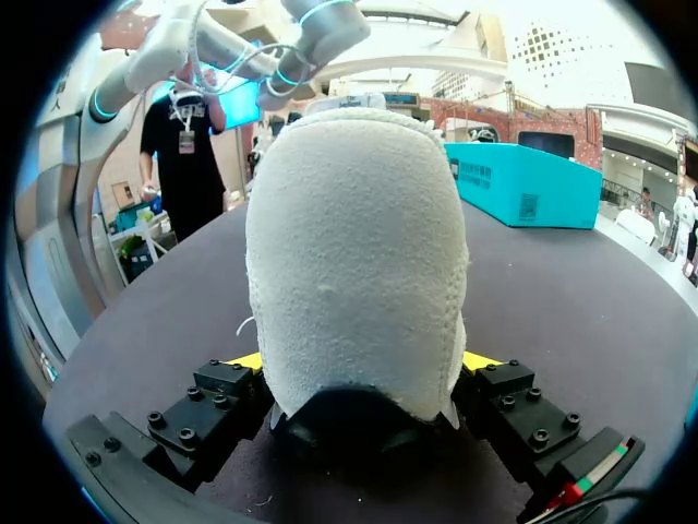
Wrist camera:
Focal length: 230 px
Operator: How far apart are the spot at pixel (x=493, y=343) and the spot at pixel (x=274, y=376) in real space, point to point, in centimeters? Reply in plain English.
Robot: From the spot at pixel (x=493, y=343) to the spot at pixel (x=274, y=376) it is 13.7 centimeters.
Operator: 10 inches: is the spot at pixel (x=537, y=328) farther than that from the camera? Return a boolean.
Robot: False
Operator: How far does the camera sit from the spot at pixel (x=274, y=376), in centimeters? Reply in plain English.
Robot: The distance between the lens and the spot at pixel (x=274, y=376) is 6.2 centimeters.
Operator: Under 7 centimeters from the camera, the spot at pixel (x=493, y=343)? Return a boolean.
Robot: False
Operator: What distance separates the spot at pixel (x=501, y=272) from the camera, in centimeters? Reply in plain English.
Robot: The estimated depth of the spot at pixel (x=501, y=272) from the camera is 21.2 centimeters.
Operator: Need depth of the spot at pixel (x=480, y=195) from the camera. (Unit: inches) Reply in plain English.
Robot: The spot at pixel (x=480, y=195) appears at a camera distance of 16.3 inches.
